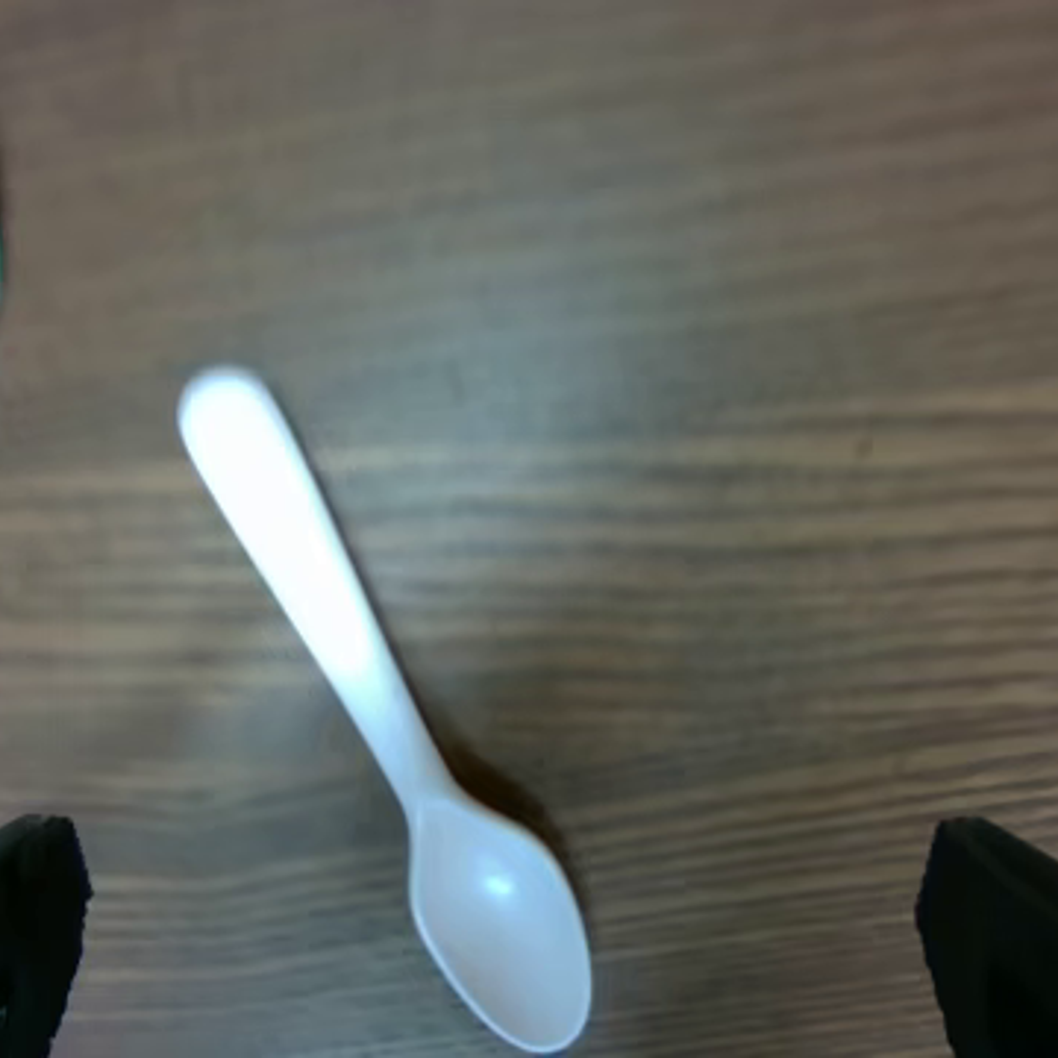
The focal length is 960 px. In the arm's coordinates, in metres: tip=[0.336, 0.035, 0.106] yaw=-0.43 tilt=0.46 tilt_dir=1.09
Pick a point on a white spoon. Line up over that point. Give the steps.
White spoon: at (492, 897)
Where the gripper would land: (475, 696)
Error right in the image ~ 0.004 m
Error up in the image ~ -0.040 m
Image right, in the arm's axes = (cos(yaw), sin(yaw)) = (cos(-0.43), sin(-0.43)) = (0.909, -0.417)
Image up, in the arm's axes = (-sin(yaw), cos(yaw)) = (0.417, 0.909)
Move = error right * image right + error up * image up = 0.004 * (0.909, -0.417) + (-0.040) * (0.417, 0.909) = (-0.013, -0.038) m
New position = tip + move = (0.336, 0.035) + (-0.013, -0.038) = (0.323, -0.003) m
Length of the move = sqrt((-0.013)**2 + (-0.038)**2) = 0.040 m
Already lined up (within 0.02 m)? 0.040 >= 0.02, so no
